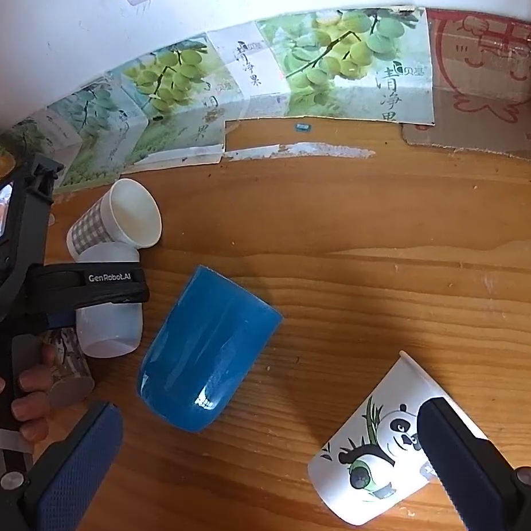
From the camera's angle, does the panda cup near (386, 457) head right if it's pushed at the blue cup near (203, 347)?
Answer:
no
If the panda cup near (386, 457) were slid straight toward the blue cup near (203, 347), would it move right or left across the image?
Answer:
left
